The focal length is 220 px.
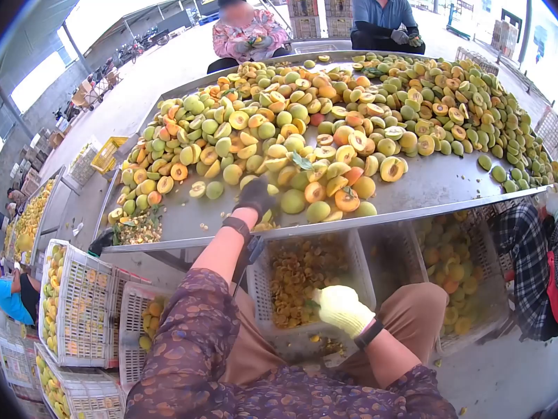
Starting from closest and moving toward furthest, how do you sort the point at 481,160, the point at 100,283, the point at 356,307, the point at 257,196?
the point at 356,307, the point at 257,196, the point at 481,160, the point at 100,283

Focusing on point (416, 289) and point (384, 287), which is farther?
point (384, 287)

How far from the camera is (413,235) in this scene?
0.59 meters

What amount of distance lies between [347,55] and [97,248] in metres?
1.61

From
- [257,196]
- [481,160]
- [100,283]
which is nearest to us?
[257,196]

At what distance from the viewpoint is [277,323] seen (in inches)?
27.13

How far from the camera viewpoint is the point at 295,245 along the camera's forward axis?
36.06 inches

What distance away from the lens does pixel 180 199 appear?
2.257ft

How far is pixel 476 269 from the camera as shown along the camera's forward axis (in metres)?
0.52

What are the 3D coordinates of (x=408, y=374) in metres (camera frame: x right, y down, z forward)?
(0.232, 0.299, 0.250)

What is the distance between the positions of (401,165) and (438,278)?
42.9 centimetres

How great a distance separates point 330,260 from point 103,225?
3.253 ft

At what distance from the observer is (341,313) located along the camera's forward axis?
1.177ft

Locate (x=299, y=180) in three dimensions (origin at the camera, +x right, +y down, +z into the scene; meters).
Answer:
(0.052, -0.075, 0.547)

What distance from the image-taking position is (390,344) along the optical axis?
0.30 m

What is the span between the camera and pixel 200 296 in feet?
0.97

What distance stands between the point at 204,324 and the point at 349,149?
1.732 feet

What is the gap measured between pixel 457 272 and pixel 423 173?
36.6cm

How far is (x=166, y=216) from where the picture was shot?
66.2cm

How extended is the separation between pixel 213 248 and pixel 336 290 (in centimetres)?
26.1

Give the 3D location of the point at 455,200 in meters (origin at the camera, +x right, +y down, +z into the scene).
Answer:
(0.536, -0.033, 0.493)

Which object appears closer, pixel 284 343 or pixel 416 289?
pixel 416 289
